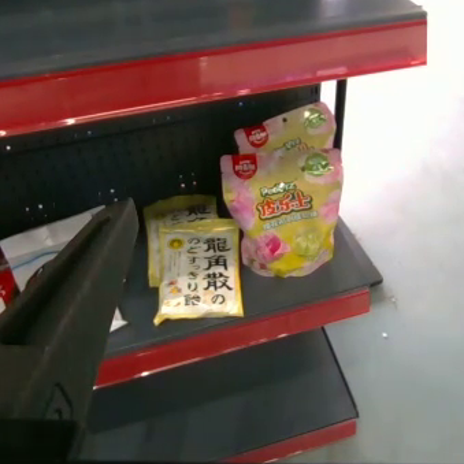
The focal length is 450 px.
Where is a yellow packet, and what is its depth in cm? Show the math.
Location: (199, 290)
Edges: (162, 273), (239, 269)
Span in the image = √((239 - 162)² + (273 - 269)²) = 77 px
Actual span ≈ 12.1 cm
Depth = focal length × actual span / span in the image = 450 × 12.1 / 77 = 70.7 cm
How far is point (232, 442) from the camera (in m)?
0.97
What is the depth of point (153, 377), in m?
1.06
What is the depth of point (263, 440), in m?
0.98
